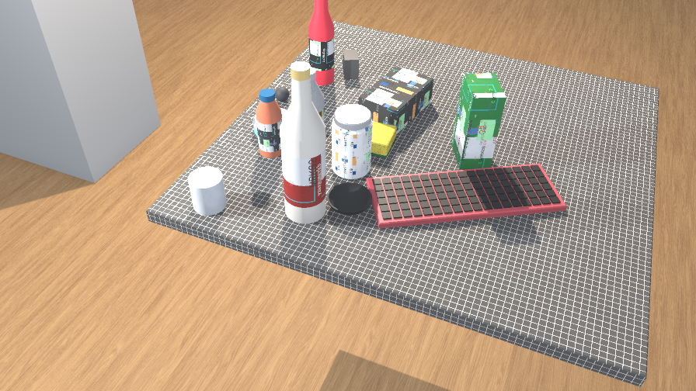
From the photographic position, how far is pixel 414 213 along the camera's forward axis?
1.085m

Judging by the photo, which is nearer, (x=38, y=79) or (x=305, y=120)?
(x=305, y=120)

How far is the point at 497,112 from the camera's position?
1.120 m

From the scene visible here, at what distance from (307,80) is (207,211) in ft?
1.082

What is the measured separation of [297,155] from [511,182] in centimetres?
43.8

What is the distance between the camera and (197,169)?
3.570 ft

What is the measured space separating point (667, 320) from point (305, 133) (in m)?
1.679

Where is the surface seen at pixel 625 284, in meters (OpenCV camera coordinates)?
(0.462, 0.148, 0.994)

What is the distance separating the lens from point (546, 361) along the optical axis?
1.913 meters

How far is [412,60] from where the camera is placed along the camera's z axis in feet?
5.046

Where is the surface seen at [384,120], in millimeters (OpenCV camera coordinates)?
(79, -161, 1282)

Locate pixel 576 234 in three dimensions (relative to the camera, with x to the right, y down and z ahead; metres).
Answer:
(0.413, 0.071, 1.078)

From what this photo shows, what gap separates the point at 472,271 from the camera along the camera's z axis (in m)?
1.008

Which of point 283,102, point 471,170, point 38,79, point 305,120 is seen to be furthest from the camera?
point 38,79

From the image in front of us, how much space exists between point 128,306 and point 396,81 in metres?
1.279

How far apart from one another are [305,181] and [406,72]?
0.482 metres

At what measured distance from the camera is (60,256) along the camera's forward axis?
2.203 meters

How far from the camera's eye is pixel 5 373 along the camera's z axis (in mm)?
1842

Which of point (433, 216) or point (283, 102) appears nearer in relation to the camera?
point (433, 216)

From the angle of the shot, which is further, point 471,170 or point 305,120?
point 471,170

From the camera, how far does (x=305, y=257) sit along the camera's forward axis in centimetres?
102.4

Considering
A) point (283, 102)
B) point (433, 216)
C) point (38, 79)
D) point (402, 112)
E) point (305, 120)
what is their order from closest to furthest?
point (305, 120), point (433, 216), point (402, 112), point (283, 102), point (38, 79)

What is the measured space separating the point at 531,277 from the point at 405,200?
262mm
